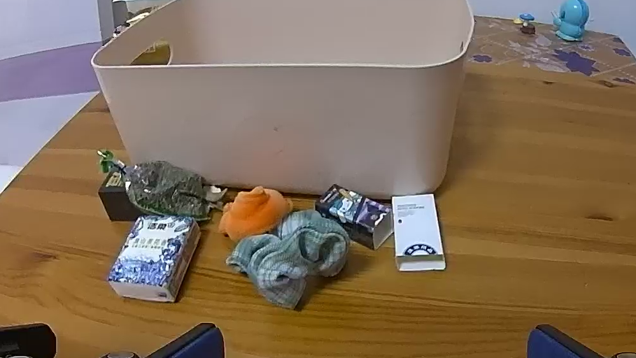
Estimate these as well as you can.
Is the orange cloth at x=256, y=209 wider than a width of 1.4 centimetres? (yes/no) yes
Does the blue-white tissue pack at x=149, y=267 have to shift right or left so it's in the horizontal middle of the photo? right
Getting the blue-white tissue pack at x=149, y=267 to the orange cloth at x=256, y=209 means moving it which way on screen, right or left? right
